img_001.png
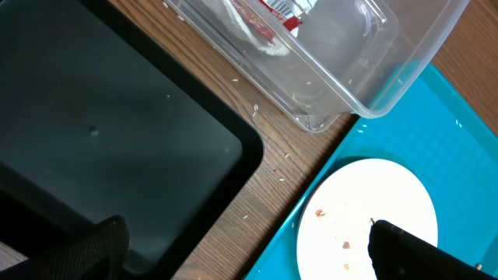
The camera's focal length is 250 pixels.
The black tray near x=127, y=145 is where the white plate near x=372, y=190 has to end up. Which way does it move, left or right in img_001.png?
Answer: left
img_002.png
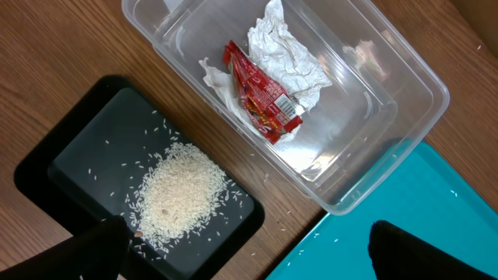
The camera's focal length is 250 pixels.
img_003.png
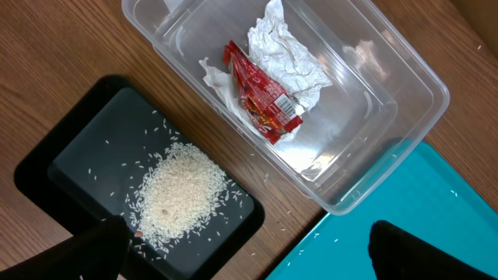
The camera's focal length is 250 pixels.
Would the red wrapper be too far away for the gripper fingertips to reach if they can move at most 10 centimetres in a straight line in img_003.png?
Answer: yes
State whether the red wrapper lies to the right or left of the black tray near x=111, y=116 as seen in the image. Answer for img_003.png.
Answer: right
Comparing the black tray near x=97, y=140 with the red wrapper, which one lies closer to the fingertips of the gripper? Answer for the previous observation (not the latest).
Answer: red wrapper
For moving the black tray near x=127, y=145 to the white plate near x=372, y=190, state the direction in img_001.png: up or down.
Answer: down
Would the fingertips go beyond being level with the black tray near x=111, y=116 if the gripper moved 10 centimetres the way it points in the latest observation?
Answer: no
